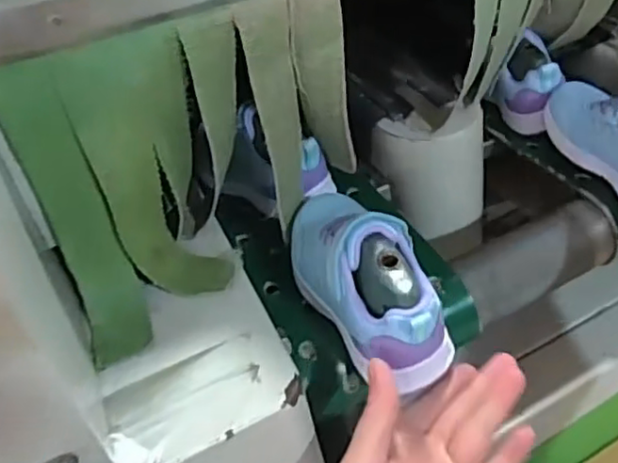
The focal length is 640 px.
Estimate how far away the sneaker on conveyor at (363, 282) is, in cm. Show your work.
Edges: (319, 192), (413, 397)
Real span ≈ 15.3 cm
Span in the image = √((413 - 319)² + (397 - 192)²) = 226 px
Distance from the camera = focal length × real span / span in the image = 640 × 15.3 / 226 = 43.3 cm
